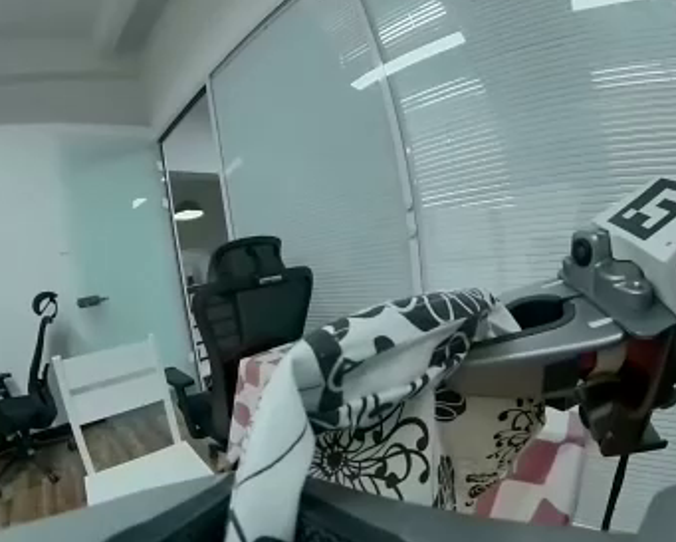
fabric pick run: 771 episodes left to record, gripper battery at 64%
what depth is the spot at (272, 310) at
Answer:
Approximately 41.1 inches
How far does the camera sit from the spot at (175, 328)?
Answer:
Approximately 85.2 inches
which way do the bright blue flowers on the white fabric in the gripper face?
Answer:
The flower print on that fabric is black, not blue.
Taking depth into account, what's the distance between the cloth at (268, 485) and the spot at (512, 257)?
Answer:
Approximately 39.8 inches
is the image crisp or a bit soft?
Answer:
a bit soft
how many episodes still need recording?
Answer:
771 episodes
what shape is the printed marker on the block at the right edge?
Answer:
square
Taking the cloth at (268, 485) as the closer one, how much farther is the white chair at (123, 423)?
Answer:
Approximately 63.0 inches
